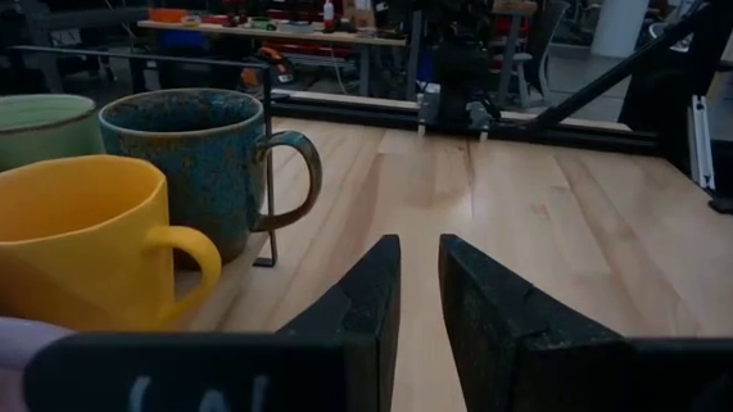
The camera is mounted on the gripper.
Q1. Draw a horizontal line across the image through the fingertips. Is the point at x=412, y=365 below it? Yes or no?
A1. Yes.

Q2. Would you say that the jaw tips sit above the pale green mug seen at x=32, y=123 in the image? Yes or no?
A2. No.

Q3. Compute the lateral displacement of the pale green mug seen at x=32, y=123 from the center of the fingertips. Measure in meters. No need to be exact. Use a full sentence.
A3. The lateral move that lines the hand up with the pale green mug seen at x=32, y=123 is 0.25 meters to the left.

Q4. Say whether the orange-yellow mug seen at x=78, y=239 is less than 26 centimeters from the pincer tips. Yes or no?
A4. Yes.

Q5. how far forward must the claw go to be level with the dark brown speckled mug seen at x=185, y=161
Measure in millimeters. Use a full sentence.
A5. The approach depth from the fingertips to the dark brown speckled mug seen at x=185, y=161 is about 137 millimeters.

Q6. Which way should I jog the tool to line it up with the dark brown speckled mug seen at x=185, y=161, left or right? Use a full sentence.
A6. Relative to my fingers, the dark brown speckled mug seen at x=185, y=161 is on my left.

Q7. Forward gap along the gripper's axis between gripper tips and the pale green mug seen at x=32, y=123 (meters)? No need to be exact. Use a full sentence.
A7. Along the gripper's pointing direction, the pale green mug seen at x=32, y=123 lies ahead of the fingertips by 0.18 meters.

